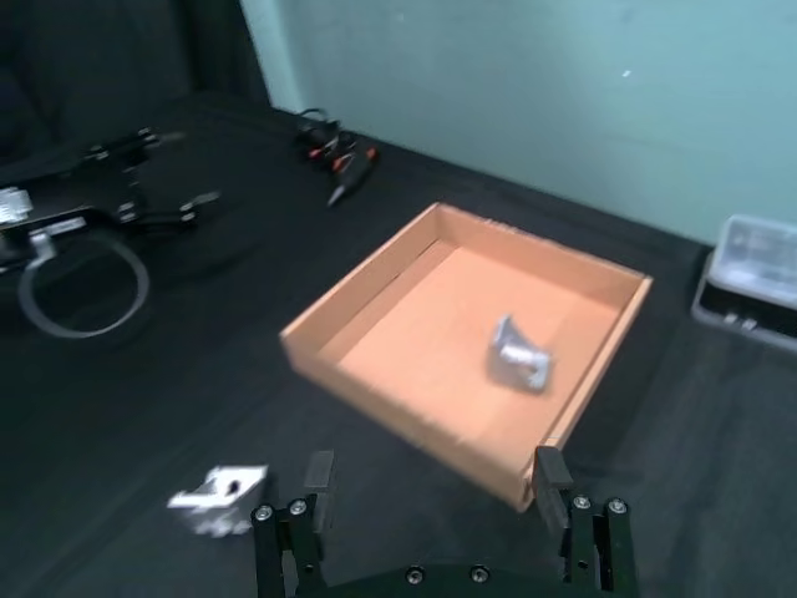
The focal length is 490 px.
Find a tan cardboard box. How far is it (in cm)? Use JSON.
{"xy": [372, 305], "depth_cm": 42.7}
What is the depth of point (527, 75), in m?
0.76
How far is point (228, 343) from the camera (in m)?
0.41
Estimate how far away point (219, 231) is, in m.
0.53
